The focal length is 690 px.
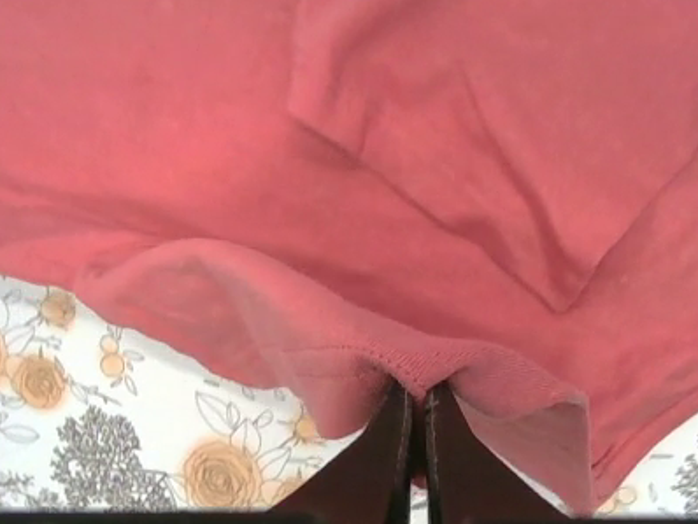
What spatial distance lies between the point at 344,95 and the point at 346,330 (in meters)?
0.150

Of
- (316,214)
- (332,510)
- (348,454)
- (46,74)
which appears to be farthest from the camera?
(46,74)

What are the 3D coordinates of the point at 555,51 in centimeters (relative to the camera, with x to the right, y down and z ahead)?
(8.5, -8.7, 28.1)

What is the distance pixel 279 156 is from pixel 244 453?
0.140 m

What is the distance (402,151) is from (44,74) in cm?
17.6

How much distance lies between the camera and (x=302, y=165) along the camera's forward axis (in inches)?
12.27

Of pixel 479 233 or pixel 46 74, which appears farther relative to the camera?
pixel 46 74

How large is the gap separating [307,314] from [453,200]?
13.5 cm

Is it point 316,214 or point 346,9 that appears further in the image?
point 316,214

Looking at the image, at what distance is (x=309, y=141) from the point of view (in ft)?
1.013

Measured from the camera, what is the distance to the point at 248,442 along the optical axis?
0.331 meters

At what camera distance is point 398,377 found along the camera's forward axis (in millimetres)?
145

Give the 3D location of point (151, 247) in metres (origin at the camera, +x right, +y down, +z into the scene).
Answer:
(-0.087, -0.006, 0.320)

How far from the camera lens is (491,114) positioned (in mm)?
289

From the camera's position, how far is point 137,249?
1.048 feet

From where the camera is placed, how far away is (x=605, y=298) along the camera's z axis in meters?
0.281

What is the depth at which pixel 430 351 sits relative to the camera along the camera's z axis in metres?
0.149

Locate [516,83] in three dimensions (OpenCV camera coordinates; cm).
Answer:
(7.0, -7.5, 28.6)

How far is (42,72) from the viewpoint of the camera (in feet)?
1.130

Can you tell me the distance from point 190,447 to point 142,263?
101mm

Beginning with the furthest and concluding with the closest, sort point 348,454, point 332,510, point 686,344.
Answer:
point 686,344 > point 348,454 > point 332,510

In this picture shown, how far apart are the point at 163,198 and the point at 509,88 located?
16.2 centimetres

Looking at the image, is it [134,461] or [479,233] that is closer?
[479,233]
